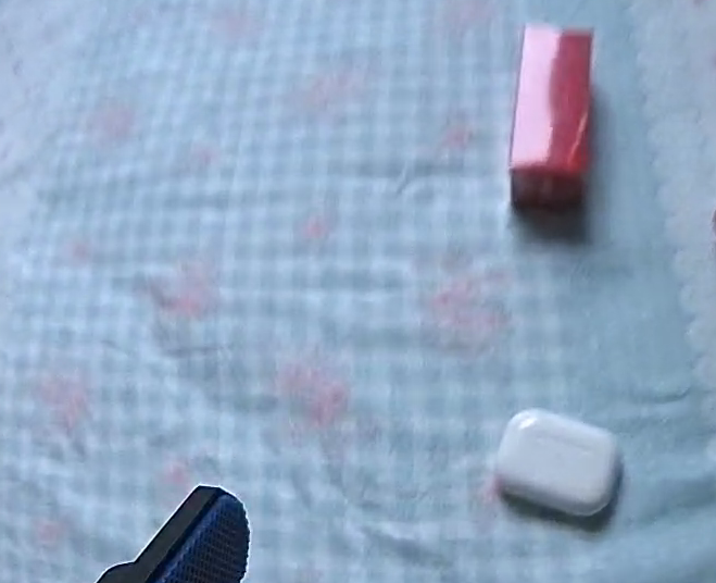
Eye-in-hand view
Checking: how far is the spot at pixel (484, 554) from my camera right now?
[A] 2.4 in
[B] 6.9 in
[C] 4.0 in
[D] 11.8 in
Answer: [D]
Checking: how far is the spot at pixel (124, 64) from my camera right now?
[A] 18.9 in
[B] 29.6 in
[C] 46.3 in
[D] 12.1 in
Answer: [A]
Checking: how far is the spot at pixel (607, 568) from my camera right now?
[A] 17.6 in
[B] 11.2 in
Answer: [B]
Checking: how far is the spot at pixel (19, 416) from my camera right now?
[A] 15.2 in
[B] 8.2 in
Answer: [A]
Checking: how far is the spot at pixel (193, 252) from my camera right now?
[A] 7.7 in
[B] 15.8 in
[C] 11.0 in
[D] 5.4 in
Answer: [B]
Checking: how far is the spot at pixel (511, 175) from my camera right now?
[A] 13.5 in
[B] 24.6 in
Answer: [A]
